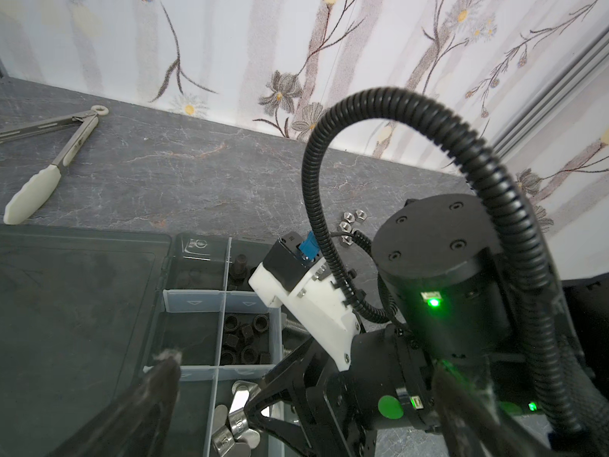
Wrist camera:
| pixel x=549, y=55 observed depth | 62 centimetres |
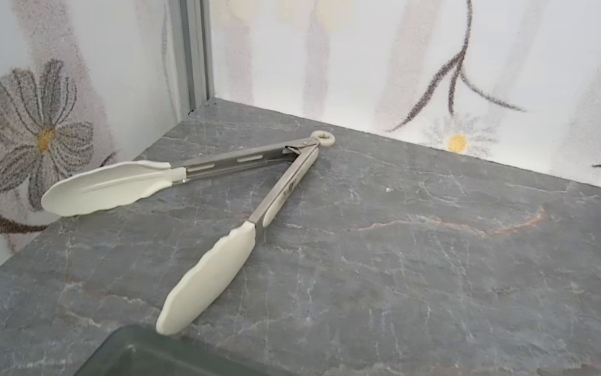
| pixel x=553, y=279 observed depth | 30 centimetres |
